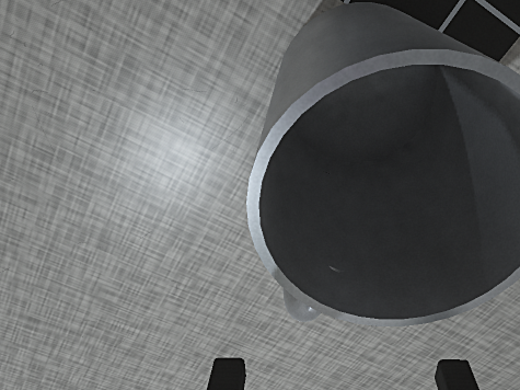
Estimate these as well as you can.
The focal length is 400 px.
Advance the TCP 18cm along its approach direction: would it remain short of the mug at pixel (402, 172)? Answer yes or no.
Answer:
No.
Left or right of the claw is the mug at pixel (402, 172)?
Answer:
Right.
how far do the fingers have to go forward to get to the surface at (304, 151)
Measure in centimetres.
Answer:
9.2cm.
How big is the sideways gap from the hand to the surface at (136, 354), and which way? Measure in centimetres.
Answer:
13.5cm left.
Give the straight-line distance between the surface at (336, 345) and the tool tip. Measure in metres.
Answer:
0.162m.
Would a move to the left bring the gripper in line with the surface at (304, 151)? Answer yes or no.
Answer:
Yes.
